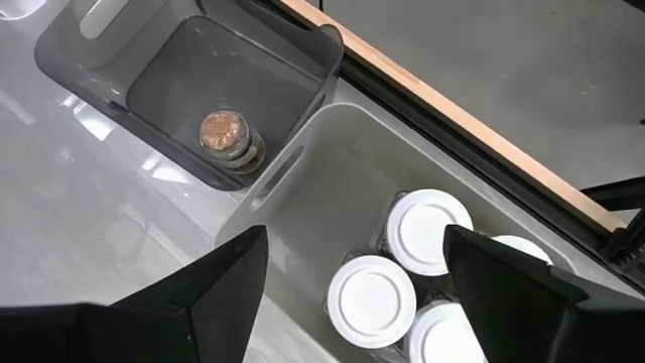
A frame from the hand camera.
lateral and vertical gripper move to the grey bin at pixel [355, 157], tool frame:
right 0.012 m, down 0.026 m
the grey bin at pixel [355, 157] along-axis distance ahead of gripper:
0.185 m
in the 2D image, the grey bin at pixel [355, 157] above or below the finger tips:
above
